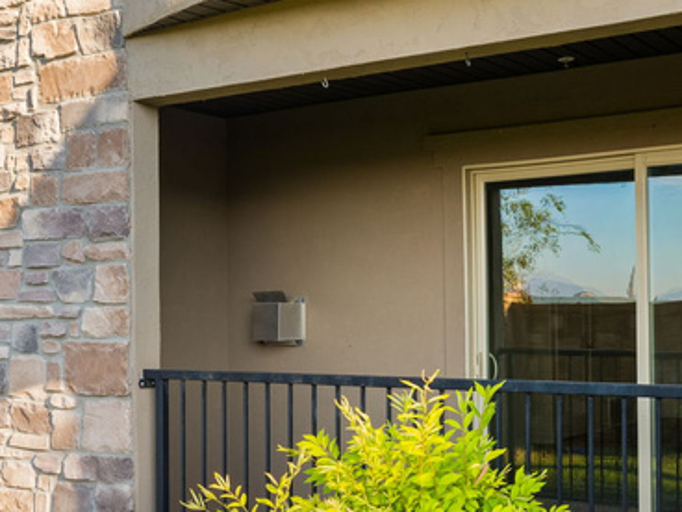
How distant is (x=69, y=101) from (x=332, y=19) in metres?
1.44

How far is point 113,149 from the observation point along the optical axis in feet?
14.6

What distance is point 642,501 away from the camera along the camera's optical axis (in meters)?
4.46

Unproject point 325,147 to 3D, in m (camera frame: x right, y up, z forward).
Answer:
(-0.06, 0.63, 5.75)

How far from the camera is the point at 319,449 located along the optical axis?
2483 mm

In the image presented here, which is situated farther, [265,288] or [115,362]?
[265,288]

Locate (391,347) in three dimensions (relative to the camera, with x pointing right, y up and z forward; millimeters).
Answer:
(308, -527, 5359)

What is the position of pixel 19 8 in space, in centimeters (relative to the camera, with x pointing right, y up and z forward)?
(-147, 115, 484)

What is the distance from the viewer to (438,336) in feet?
17.0

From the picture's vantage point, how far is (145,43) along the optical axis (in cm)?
436

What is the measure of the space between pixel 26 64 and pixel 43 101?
22 centimetres

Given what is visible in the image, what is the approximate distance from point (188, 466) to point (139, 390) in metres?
1.51

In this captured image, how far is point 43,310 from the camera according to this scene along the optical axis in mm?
4653

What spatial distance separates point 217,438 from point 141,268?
1822 millimetres

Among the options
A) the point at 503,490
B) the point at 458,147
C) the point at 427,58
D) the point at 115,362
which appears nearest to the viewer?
the point at 503,490

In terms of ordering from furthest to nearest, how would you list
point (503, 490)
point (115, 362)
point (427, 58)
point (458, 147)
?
point (458, 147) > point (115, 362) > point (427, 58) > point (503, 490)

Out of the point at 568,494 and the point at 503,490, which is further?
the point at 568,494

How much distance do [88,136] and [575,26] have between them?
2363 mm

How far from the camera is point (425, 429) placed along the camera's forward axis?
2.44 meters

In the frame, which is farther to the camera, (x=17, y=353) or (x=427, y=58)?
(x=17, y=353)

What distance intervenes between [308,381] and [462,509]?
1.49 m

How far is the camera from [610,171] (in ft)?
15.4

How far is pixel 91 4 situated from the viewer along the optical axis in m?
4.56
